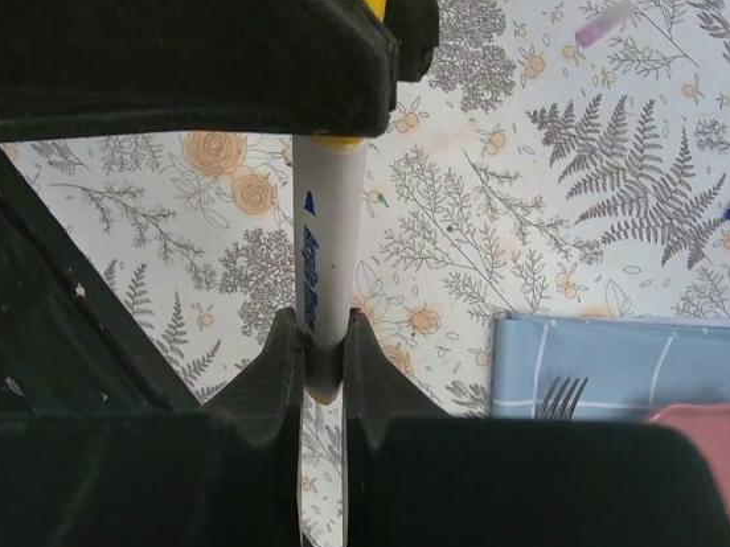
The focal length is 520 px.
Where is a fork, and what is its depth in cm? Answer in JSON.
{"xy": [562, 397], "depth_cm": 34.9}
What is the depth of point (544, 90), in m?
0.356
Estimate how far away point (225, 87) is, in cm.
6.9
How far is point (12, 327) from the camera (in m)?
0.348
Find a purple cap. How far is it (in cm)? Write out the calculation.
Location: (605, 24)
Endpoints: (577, 42), (631, 4)
Size in the image = sqrt((631 - 577)^2 + (42 - 4)^2) = 66 px
Physical size ≈ 4.7 cm
Distance = focal length * physical size / size in the image = 520 * 4.7 / 66 = 37.0 cm
